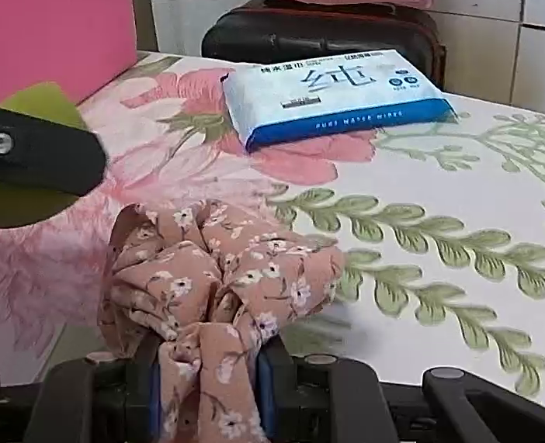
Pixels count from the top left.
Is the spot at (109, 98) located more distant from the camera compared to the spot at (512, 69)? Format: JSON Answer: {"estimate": false}
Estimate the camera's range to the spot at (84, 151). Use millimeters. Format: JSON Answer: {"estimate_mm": 138}
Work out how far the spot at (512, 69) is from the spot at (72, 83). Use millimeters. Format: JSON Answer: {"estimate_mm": 832}
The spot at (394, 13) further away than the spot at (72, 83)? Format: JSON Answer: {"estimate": true}
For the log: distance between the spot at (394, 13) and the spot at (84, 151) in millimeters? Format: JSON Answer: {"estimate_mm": 801}
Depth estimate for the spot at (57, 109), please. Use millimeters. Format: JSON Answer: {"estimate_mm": 158}
